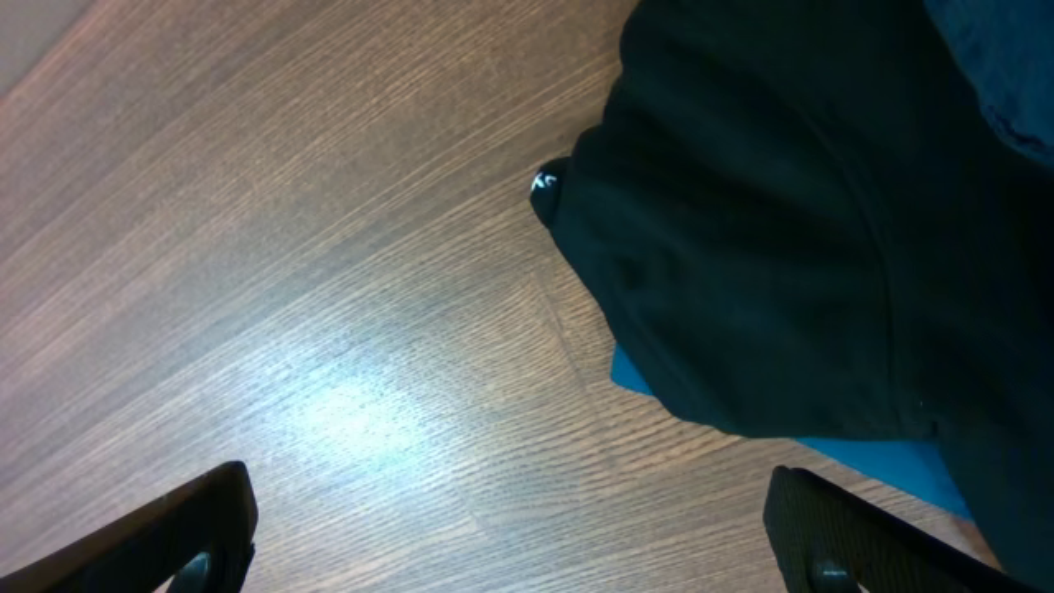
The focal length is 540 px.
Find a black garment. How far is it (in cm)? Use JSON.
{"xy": [788, 214], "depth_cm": 18.8}
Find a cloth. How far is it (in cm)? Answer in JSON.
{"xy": [901, 463], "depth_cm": 19.3}
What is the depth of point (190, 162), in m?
0.31
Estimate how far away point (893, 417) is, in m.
0.18
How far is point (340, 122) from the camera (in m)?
0.28
